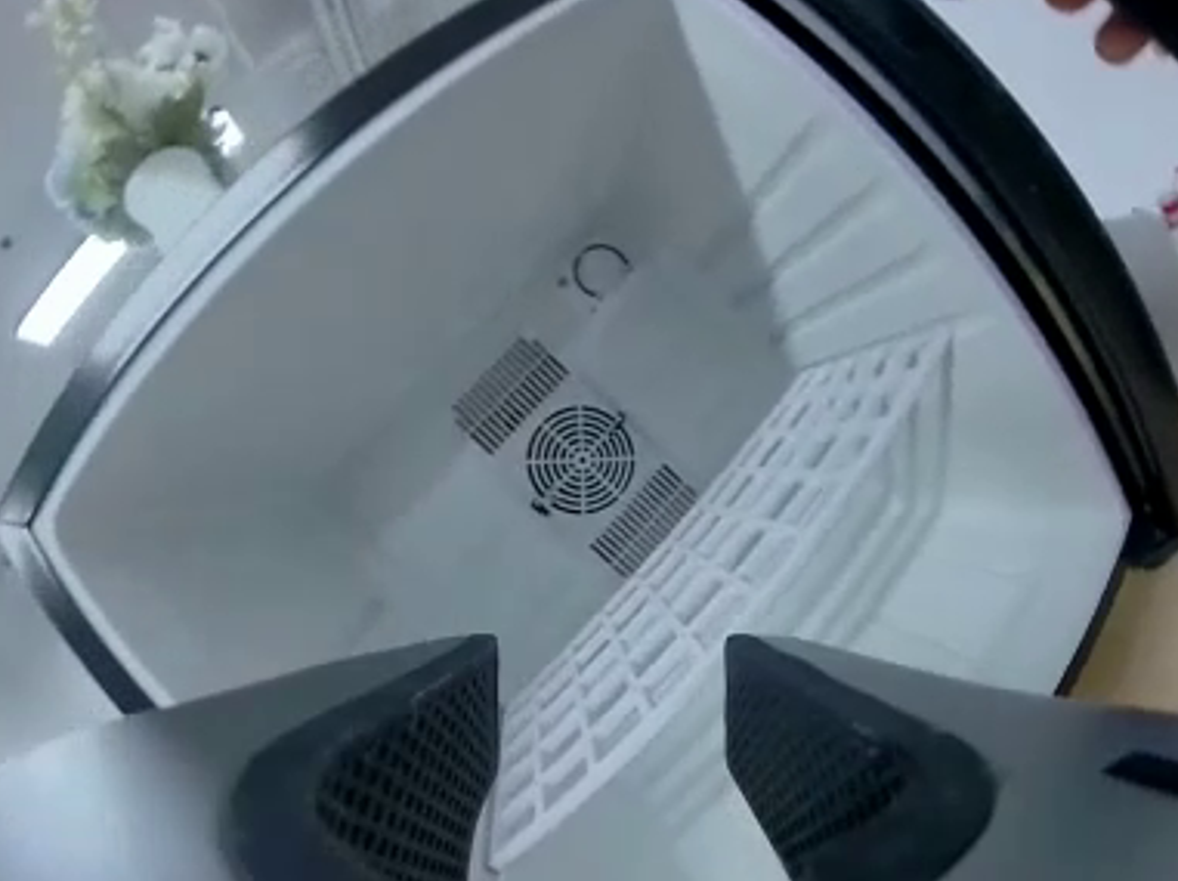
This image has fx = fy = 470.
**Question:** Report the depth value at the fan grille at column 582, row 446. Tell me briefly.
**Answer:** The distance between the lens and the fan grille at column 582, row 446 is 34.6 cm.

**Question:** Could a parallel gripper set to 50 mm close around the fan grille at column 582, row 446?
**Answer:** nope

